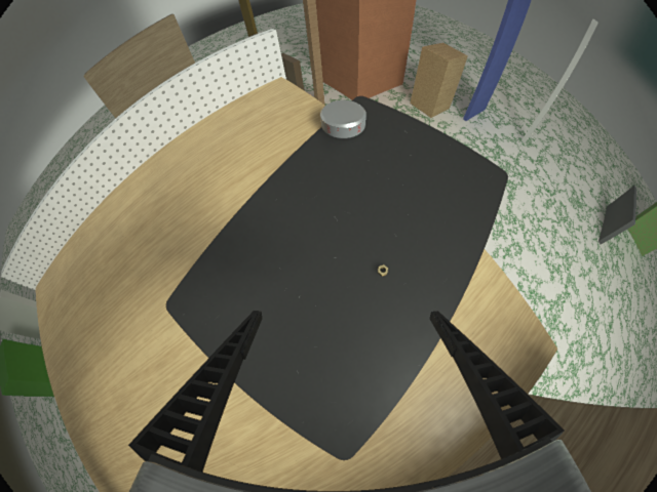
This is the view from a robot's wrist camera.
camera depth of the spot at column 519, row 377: 263 millimetres
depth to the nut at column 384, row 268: 336 millimetres
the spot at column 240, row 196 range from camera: 398 millimetres
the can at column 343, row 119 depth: 404 millimetres
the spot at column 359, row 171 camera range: 401 millimetres
